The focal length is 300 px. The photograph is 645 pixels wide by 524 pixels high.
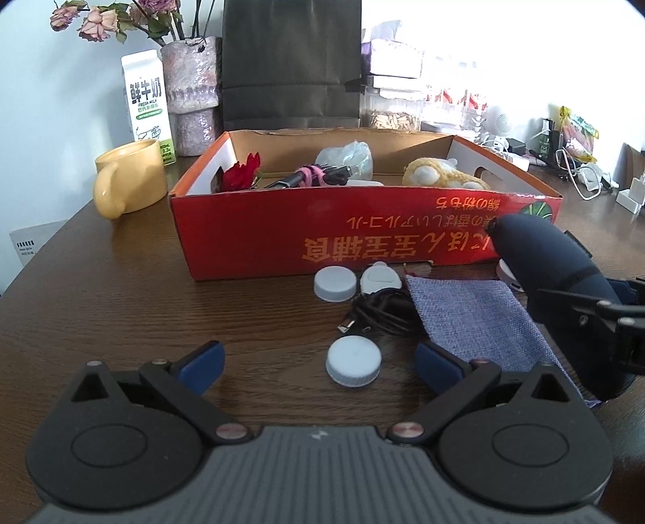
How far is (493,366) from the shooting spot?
0.086m

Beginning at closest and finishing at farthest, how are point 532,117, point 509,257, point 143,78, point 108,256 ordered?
point 509,257, point 108,256, point 143,78, point 532,117

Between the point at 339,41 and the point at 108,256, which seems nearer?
the point at 108,256

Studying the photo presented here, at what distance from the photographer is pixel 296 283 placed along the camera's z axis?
221 mm

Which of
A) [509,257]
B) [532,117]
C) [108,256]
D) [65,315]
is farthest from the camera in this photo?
[532,117]

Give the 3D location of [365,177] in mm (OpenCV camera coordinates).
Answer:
(51, -104, 332)

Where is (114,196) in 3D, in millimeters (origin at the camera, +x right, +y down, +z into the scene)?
(-244, -86, 288)

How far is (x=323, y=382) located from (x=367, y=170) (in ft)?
0.833

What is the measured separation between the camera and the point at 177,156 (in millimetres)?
544

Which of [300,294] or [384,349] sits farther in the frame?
[300,294]

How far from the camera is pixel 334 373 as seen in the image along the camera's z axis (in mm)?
152

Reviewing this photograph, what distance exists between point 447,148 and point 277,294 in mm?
352

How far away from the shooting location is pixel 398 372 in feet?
0.522

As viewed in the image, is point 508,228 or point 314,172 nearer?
point 508,228

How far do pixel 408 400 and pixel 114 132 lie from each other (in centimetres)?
81.6

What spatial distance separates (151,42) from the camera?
0.453 meters

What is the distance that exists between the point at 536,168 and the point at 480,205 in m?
0.610

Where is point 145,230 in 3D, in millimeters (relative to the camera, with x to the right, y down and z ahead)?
(-194, -42, 293)

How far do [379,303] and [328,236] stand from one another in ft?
0.194

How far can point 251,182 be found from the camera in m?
0.272

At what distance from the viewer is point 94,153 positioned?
0.590 metres

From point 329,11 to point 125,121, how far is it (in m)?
0.530

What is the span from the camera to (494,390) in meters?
0.079
